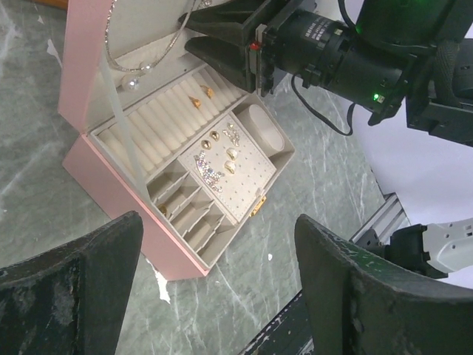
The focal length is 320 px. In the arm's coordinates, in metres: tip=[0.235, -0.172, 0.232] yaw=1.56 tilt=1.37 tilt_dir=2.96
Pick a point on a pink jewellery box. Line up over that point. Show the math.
Pink jewellery box: at (167, 159)
Where the gripper would land: (82, 270)
Gap right in the image ≈ 0.044 m
Gap up in the image ≈ 0.107 m
Image right, in the arm's axes = (cos(yaw), sin(yaw)) = (cos(1.56), sin(1.56)) = (0.011, 1.000)
Image up, in the arm's axes = (-sin(yaw), cos(yaw)) = (-1.000, 0.011)
Move = gap right × image right + gap up × image up = 0.044 × (0.011, 1.000) + 0.107 × (-1.000, 0.011) = (-0.107, 0.045) m
New position = tip + move = (0.235, -0.172) + (-0.107, 0.045) = (0.128, -0.127) m
Distance to move = √((-0.107)² + 0.045²) = 0.116 m
Lined up already (within 0.02 m)? 0.116 ≥ 0.02, so no
